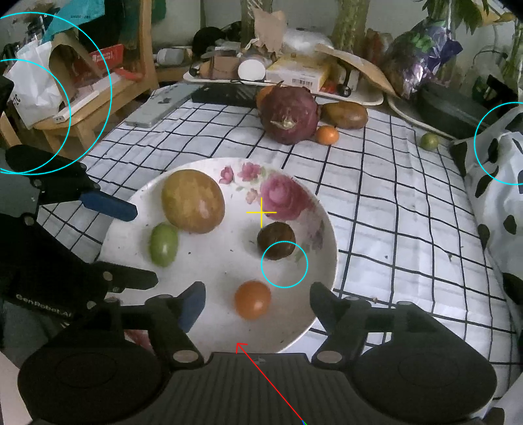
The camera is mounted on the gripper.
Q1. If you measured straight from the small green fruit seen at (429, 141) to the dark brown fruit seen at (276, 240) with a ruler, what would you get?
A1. 12.2 in

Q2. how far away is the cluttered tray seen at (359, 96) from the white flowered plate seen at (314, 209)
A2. 13.2 in

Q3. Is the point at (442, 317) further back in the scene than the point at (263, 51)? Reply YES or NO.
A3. NO

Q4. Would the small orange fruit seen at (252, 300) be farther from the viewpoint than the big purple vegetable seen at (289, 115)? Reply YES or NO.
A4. NO

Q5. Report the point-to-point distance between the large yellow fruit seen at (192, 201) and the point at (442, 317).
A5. 9.8 in

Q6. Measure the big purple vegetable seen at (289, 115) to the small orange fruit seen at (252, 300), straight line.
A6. 8.3 in

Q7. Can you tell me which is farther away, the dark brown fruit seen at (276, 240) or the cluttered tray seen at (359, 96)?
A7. The cluttered tray

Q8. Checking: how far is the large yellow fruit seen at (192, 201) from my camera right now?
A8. 7.5 in

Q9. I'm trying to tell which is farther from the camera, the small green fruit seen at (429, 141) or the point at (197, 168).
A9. The small green fruit seen at (429, 141)

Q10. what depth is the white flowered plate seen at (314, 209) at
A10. 8.3 in

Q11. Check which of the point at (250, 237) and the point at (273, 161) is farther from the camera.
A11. The point at (273, 161)

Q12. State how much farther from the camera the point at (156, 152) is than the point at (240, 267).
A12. 4.3 in

